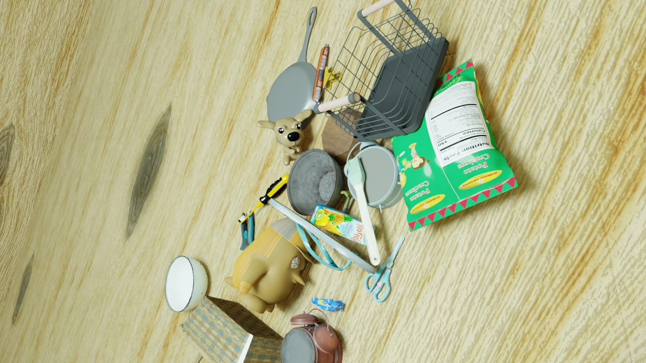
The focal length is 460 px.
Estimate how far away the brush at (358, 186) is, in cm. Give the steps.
Opposite edges: (351, 159), (380, 262)
Physical size across the view ≈ 20.7 cm
Size in the image = √((380 - 351)² + (262 - 159)²) = 107 px
Distance = focal length × physical size / size in the image = 460 × 20.7 / 107 = 89.0 cm
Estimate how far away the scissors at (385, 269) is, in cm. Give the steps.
Opposite edges: (400, 237), (382, 301)
Physical size across the view ≈ 12.8 cm
Size in the image = √((400 - 382)² + (301 - 237)²) = 66 px
Distance = focal length × physical size / size in the image = 460 × 12.8 / 66 = 89.2 cm
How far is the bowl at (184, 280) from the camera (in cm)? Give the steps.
Opposite edges: (182, 255), (182, 311)
Physical size across the view ≈ 15.6 cm
Size in the image = 311 - 255 = 56 px
Distance = focal length × physical size / size in the image = 460 × 15.6 / 56 = 128.1 cm
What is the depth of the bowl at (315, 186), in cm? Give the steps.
Opposite edges: (310, 149), (310, 216)
Physical size across the view ≈ 14.5 cm
Size in the image = 216 - 149 = 67 px
Distance = focal length × physical size / size in the image = 460 × 14.5 / 67 = 99.6 cm
